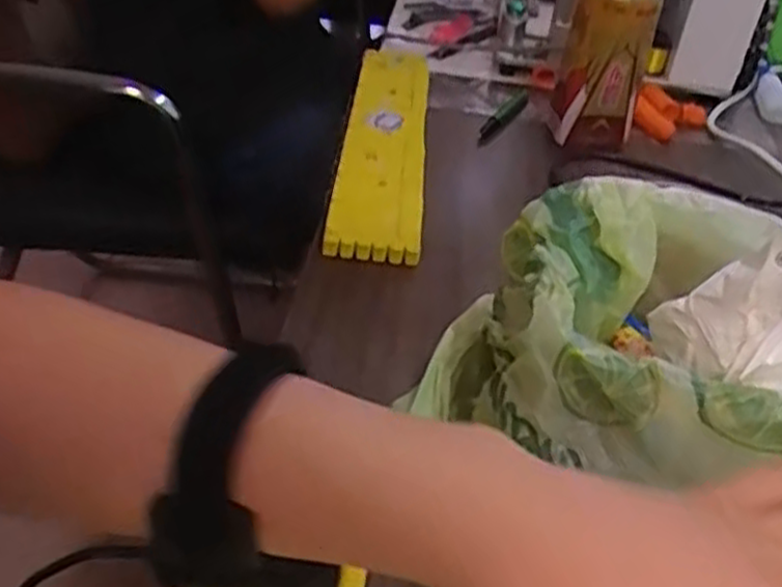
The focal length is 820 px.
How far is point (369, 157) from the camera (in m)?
0.701
